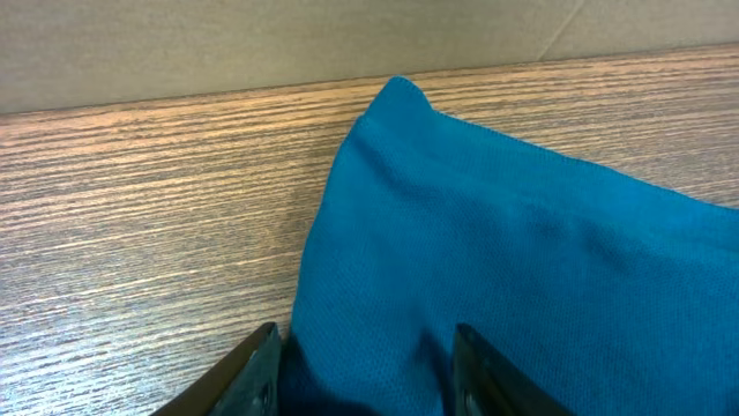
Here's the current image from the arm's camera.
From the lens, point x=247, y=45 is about 12 centimetres away.
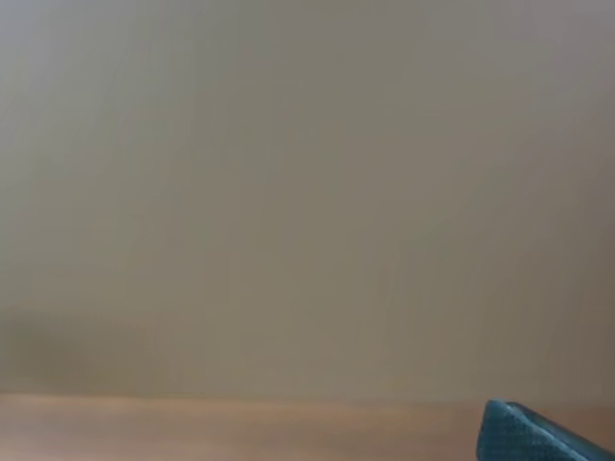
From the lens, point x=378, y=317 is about 63 centimetres away.
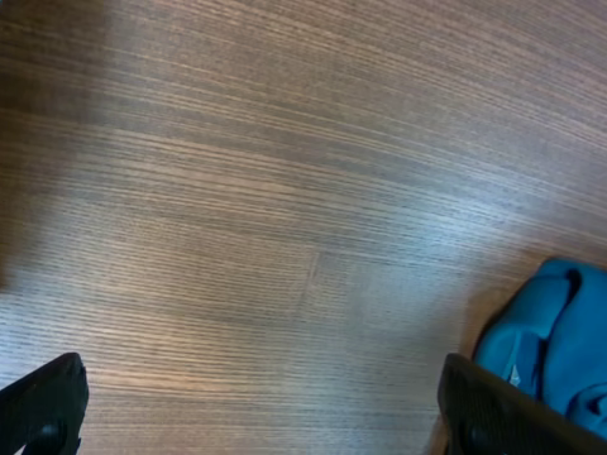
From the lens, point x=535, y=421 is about 7 centimetres away.
